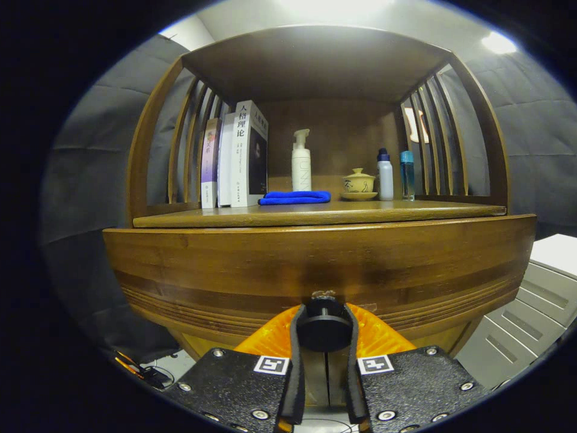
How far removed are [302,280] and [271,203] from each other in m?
0.27

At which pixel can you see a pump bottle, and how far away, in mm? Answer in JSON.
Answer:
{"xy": [301, 162], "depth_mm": 429}

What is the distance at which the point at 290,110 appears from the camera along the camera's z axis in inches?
20.29

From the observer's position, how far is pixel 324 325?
10.8 cm

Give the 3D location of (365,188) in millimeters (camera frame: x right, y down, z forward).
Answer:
(166, -72, 406)

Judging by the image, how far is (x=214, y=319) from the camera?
0.540 feet

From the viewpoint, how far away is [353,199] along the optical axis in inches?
16.49

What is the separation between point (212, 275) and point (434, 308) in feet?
0.70

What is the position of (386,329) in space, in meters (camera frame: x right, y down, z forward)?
(0.056, 0.078, 0.089)

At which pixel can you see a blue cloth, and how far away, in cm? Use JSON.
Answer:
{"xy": [294, 198], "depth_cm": 39.0}

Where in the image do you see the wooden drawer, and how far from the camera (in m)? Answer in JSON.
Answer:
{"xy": [318, 258], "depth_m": 0.147}

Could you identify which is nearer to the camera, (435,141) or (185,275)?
(185,275)

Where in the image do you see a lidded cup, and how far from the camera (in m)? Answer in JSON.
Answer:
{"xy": [359, 181], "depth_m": 0.404}

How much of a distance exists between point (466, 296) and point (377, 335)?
140 mm

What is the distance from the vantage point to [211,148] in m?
0.39

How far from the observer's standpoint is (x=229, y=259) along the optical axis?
0.16 metres

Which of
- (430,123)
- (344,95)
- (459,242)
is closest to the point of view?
(459,242)

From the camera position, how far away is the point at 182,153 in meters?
0.36

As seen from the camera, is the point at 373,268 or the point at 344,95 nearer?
the point at 373,268

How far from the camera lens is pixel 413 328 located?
130 millimetres

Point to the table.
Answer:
[355, 211]

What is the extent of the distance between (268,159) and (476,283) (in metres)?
0.56
